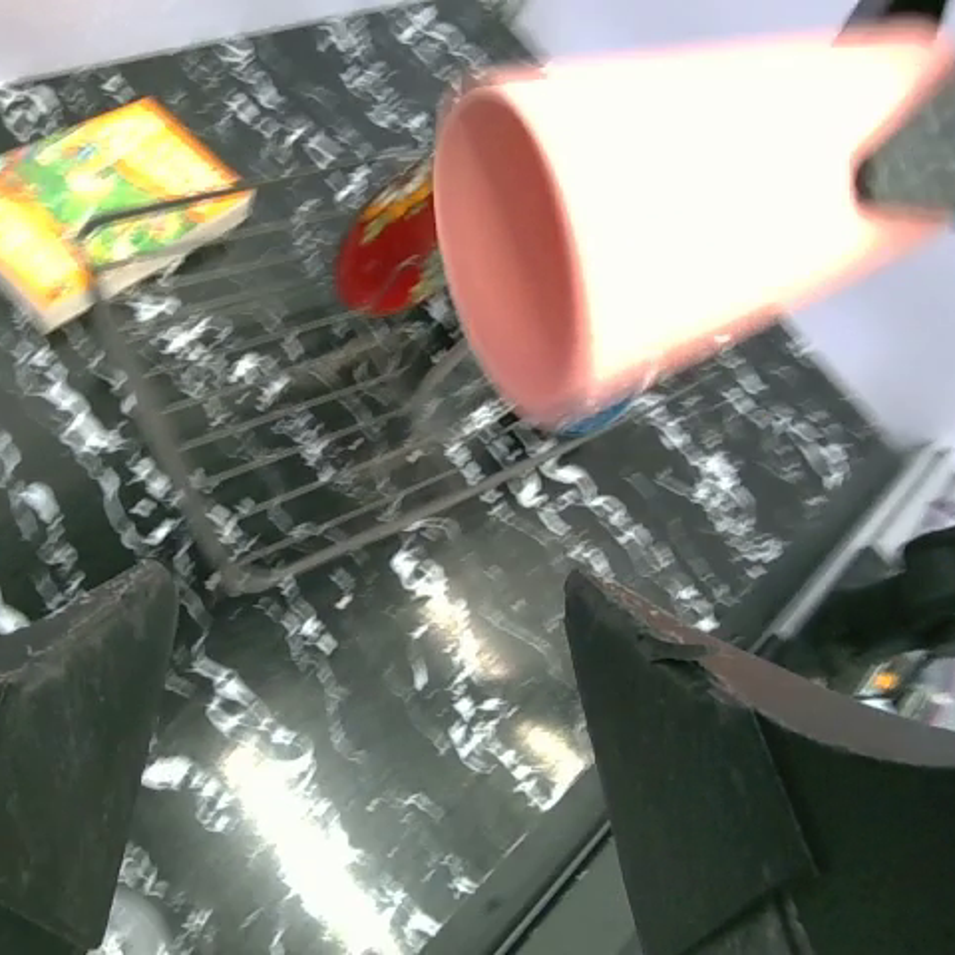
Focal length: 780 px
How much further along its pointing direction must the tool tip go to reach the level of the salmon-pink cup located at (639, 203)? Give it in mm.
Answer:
82 mm
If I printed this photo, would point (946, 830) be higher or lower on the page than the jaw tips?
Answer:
lower
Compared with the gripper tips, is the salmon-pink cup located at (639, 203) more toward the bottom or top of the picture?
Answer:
top
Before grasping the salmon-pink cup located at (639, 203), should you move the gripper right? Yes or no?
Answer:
yes
